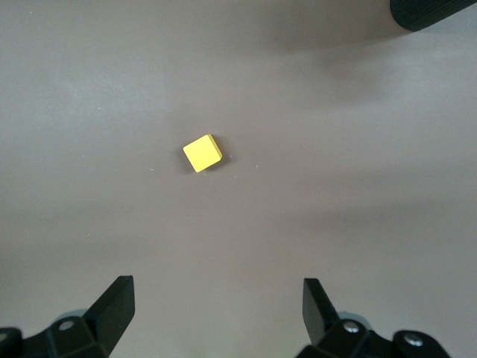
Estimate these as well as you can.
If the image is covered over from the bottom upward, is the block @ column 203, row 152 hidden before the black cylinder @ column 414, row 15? Yes
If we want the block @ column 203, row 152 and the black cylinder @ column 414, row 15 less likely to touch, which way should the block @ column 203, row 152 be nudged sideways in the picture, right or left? Left
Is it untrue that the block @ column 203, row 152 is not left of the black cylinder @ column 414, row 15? Yes
